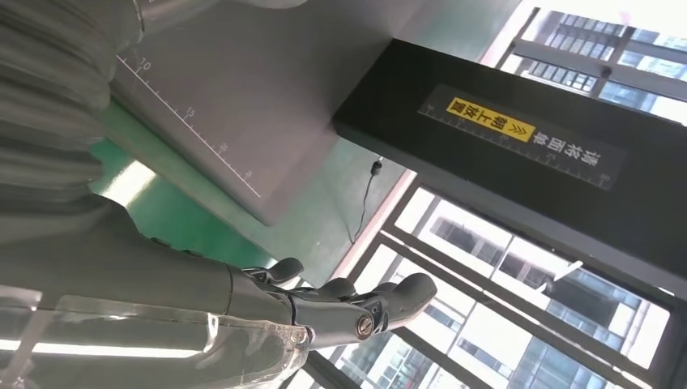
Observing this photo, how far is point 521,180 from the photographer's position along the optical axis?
0.285 m

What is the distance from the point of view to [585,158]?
0.279m

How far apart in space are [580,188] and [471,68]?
0.149 m

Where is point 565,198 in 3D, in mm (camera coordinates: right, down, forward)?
(175, -1, 272)

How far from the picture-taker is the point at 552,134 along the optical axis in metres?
0.293

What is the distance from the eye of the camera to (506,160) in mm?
293

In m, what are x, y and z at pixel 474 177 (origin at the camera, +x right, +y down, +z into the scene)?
(0.112, -0.019, 0.295)

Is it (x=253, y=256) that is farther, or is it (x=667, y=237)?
(x=253, y=256)

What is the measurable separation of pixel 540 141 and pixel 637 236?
9.8 cm

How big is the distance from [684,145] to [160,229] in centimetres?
42.6

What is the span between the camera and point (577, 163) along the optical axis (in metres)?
0.279

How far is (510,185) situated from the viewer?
285 millimetres

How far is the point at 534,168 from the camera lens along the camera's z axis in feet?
0.937

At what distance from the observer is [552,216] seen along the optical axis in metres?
0.270

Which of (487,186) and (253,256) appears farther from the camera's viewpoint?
(253,256)

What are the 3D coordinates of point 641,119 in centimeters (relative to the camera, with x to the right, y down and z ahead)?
(24.4, -6.5, 28.1)

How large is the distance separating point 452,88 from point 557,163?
116 mm

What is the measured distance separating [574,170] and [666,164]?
0.062 meters

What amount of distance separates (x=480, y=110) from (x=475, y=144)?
1.42 inches

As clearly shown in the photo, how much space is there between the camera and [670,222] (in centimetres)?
24.8
